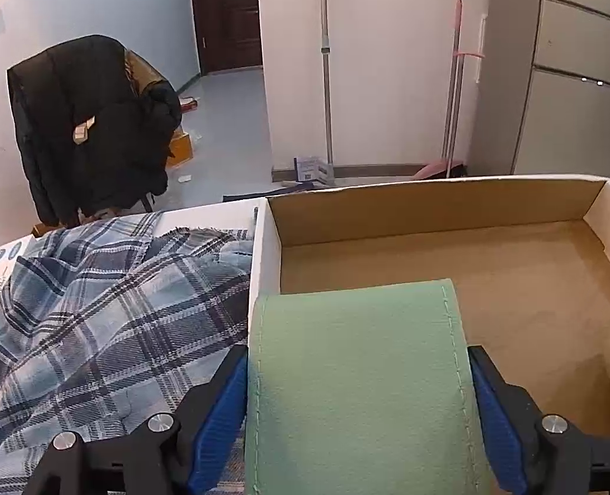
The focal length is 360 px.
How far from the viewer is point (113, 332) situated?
177 mm

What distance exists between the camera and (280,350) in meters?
0.111

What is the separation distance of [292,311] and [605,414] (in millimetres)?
166

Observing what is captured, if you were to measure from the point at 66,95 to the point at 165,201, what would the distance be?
2.732ft

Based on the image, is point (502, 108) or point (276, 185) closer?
point (502, 108)

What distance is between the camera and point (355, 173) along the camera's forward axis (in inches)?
66.93

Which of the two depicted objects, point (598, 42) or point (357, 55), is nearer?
point (598, 42)

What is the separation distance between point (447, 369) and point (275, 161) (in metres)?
1.686

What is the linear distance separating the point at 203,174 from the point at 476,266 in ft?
6.152

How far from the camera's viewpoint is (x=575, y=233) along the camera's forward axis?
20.9cm

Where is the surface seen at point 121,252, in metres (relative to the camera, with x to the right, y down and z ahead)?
(-0.132, 0.003, 0.236)

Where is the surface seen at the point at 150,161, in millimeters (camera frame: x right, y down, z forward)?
(-576, -315, 1227)

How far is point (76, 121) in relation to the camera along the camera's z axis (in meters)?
1.025

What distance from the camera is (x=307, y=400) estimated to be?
0.327ft

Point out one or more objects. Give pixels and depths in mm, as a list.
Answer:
- mop [326, 54]: 1316 mm
- black jacket [87, 124]: 1021 mm
- flat green case [364, 424]: 92 mm
- pink broom [455, 94]: 1194 mm
- tall beige refrigerator [593, 24]: 712 mm

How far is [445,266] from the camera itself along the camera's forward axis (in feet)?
0.659

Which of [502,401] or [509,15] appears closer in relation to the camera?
[502,401]

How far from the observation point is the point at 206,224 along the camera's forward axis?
27.9cm
